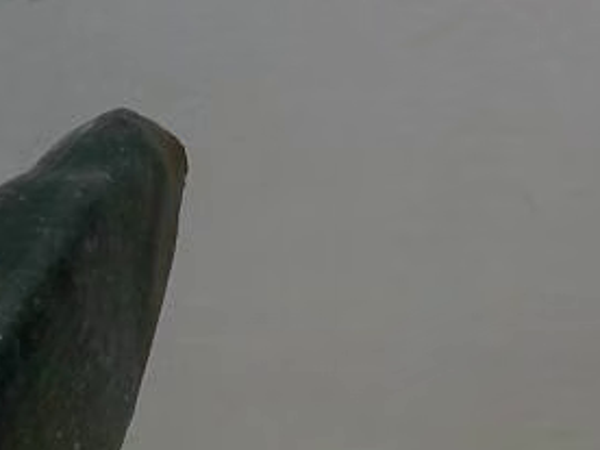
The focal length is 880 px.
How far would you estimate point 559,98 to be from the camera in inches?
23.76

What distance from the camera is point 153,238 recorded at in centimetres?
9.3

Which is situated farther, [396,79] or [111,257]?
[396,79]

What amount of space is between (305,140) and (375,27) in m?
0.096

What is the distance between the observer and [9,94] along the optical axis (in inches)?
22.24

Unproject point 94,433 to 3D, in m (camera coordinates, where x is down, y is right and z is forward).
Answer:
(0.017, -0.017, 0.080)

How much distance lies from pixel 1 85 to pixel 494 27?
0.316m

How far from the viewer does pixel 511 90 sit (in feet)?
1.953

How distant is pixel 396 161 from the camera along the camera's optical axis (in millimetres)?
625

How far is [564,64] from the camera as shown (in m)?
0.585

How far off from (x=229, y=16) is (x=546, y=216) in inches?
11.63

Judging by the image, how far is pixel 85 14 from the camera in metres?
0.532

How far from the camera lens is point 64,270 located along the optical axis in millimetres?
71

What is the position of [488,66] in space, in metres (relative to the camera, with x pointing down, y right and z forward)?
(-0.107, 0.127, 0.581)

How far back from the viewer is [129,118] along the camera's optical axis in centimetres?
9.8

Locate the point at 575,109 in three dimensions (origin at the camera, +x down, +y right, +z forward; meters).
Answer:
(-0.082, 0.196, 0.611)

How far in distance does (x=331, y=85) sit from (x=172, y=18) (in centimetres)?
11.2

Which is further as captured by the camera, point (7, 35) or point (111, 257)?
point (7, 35)

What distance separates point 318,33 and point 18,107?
19.5cm
